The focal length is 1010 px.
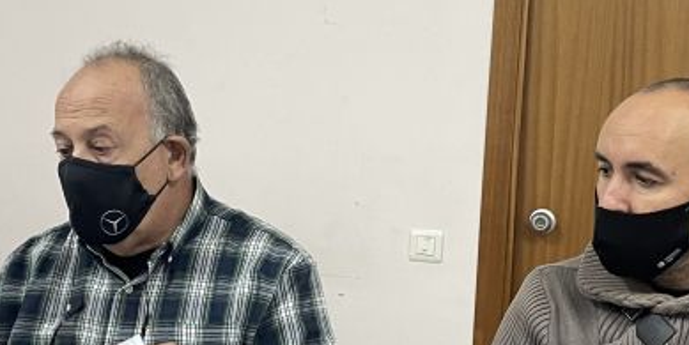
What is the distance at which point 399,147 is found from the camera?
109 inches

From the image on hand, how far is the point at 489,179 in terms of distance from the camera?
8.91 feet

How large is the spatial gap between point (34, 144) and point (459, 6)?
133 centimetres

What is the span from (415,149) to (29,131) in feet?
3.88

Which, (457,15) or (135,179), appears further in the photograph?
(457,15)

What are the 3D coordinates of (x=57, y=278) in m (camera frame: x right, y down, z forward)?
(-0.46, 0.17, 1.62)

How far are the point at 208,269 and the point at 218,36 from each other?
1.47m

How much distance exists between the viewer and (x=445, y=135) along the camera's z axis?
2756mm

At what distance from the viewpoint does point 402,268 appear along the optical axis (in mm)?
2771

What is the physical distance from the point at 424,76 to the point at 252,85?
491 millimetres

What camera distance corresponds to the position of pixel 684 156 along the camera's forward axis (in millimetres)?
1501

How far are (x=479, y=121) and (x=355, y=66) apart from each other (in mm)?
375

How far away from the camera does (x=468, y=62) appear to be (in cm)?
274

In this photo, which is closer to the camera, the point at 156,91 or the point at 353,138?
the point at 156,91

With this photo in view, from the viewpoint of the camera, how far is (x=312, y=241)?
283cm

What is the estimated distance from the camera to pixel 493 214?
2.71 meters

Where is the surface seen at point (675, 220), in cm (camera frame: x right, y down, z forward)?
(48, 7, 148)

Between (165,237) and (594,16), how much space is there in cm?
156

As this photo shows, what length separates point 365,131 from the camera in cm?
281

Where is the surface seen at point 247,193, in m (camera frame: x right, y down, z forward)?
(-0.28, 0.06, 2.90)

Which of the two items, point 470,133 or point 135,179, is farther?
point 470,133
